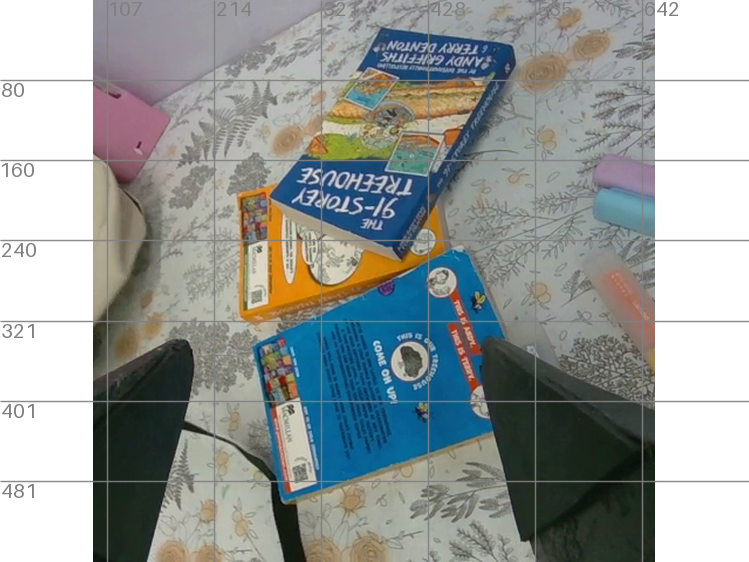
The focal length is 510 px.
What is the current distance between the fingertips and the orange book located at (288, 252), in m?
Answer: 0.320
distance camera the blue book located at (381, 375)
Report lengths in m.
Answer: 0.373
